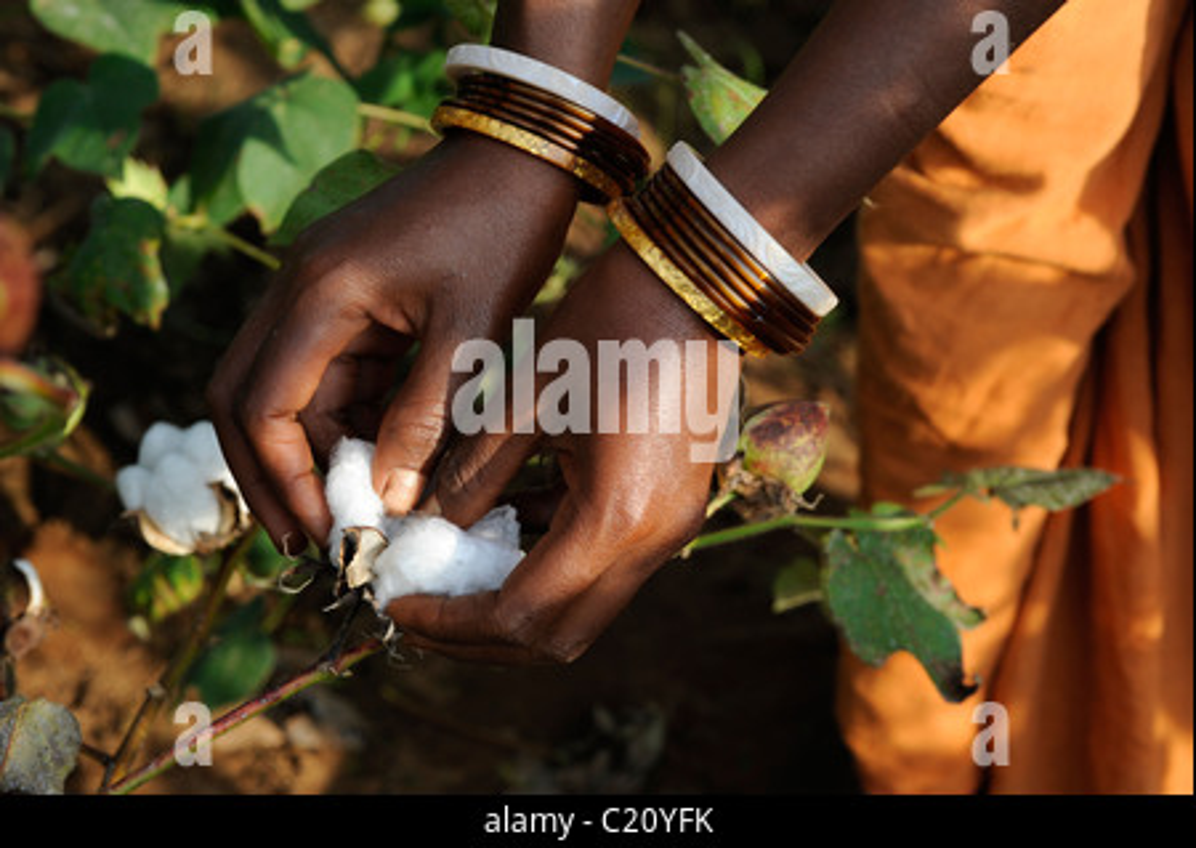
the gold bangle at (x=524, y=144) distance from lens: 59 cm
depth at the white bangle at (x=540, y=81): 59 cm
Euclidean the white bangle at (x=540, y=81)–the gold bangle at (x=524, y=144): 2 cm
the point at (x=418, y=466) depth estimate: 60 cm
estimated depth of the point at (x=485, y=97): 60 cm
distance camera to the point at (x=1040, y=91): 71 cm
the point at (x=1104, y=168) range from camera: 75 cm
